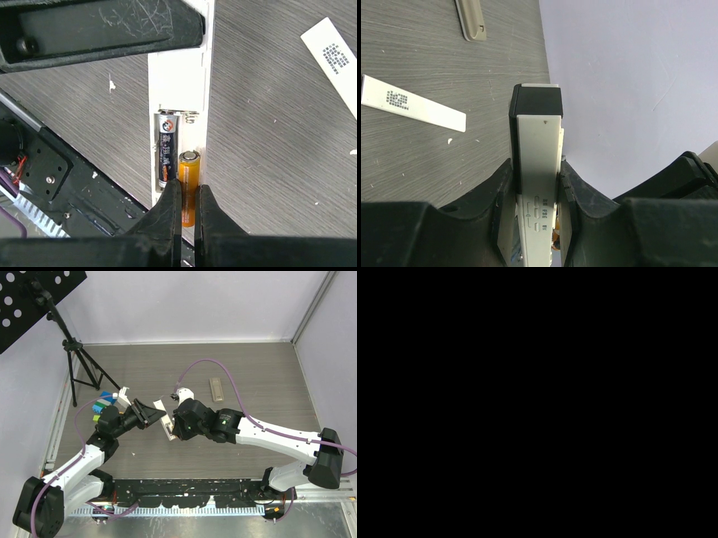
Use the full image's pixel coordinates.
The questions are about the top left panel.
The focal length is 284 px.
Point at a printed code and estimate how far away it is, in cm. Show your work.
Position in the image: (336, 59)
Edges: (328, 46), (342, 67)
Size in the image = sqrt((342 - 328)**2 + (67 - 46)**2) = 25 px
True size ~ 2.4 cm
Distance from the camera = focal length * true size / size in the image = 284 * 2.4 / 25 = 27.3 cm
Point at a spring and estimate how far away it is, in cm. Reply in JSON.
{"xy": [190, 117], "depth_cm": 13.7}
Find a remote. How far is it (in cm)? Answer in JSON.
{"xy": [178, 78], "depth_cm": 13.0}
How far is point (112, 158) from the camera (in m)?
0.355
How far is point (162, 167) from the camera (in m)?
0.147
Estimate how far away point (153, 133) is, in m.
0.141
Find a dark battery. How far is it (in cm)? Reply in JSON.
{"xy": [166, 153], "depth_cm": 14.4}
